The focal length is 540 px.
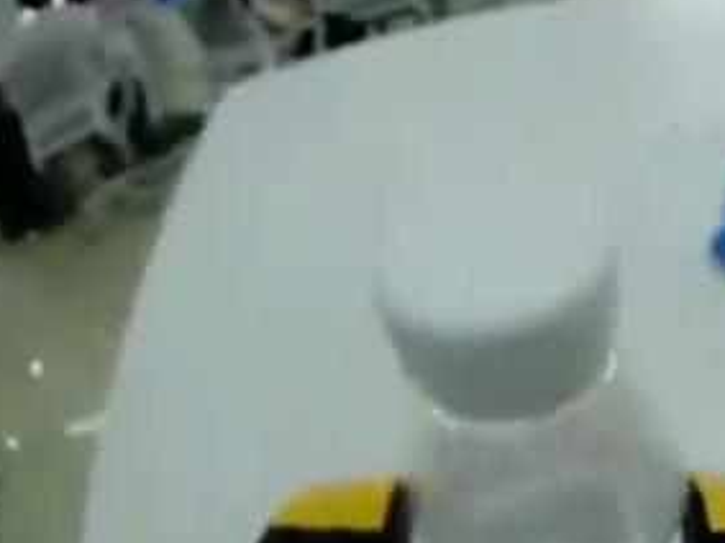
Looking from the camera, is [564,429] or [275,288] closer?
[564,429]

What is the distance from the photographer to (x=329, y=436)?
10.84 inches

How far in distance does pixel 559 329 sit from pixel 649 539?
0.168 feet

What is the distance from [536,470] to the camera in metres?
0.08

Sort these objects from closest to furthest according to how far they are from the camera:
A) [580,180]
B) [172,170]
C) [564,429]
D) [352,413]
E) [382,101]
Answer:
[564,429] → [352,413] → [580,180] → [382,101] → [172,170]

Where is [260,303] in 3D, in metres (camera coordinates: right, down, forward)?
(-0.074, 0.022, 0.384)

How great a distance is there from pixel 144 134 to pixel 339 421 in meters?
2.97

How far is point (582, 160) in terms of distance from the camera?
1.317 feet

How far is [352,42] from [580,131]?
2176 millimetres

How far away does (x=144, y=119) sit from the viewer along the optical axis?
2828mm

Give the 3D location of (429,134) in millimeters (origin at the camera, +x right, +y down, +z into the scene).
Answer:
(61, -132, 517)

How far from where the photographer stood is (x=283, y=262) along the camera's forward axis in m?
0.42

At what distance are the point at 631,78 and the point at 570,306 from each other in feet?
1.80

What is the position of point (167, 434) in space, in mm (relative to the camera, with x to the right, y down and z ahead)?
(-126, 97, 313)

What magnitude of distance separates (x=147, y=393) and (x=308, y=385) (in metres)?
0.13

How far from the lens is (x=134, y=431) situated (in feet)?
1.06

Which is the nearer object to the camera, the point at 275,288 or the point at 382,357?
the point at 382,357

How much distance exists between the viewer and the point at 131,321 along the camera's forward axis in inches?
16.60

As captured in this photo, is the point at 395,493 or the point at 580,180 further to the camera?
the point at 580,180

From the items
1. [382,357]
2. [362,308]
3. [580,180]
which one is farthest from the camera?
[580,180]

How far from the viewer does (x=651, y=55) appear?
544 millimetres

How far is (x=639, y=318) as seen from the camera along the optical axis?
0.859 ft

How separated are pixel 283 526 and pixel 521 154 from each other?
400 mm
